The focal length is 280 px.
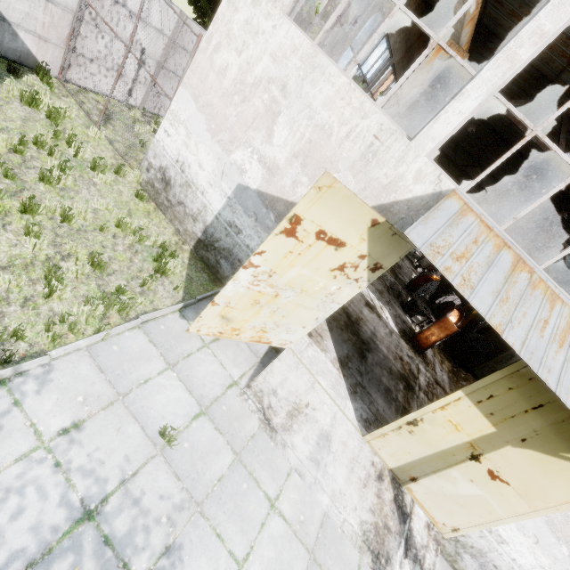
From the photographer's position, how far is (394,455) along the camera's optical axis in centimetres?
669

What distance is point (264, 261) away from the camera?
15.0ft

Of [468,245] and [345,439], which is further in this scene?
[345,439]

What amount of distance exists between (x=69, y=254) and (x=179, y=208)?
3084 millimetres

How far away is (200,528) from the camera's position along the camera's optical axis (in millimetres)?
4012

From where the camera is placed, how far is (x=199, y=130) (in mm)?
7004

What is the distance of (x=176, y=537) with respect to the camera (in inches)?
149

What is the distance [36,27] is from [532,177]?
23.1m

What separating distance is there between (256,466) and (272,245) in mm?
3966

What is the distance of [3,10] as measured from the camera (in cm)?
715

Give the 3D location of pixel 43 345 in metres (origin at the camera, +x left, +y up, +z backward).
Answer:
(3.54, -0.88, -4.17)

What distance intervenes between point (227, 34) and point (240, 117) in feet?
5.45

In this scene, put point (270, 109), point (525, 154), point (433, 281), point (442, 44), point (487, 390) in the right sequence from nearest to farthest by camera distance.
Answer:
1. point (442, 44)
2. point (487, 390)
3. point (270, 109)
4. point (525, 154)
5. point (433, 281)

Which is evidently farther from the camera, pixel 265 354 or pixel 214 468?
pixel 265 354

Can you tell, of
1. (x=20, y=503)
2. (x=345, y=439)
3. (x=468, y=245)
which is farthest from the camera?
(x=345, y=439)

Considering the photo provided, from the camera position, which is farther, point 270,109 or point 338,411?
point 338,411

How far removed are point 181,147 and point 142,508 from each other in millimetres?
7444

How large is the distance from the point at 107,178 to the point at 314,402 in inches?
297

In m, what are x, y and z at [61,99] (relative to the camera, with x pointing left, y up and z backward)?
(6.61, 5.48, -8.41)

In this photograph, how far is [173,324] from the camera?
5.92 metres

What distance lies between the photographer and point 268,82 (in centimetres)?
603

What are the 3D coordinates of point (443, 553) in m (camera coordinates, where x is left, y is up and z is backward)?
(-3.75, -6.34, -6.73)

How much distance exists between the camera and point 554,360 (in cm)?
398
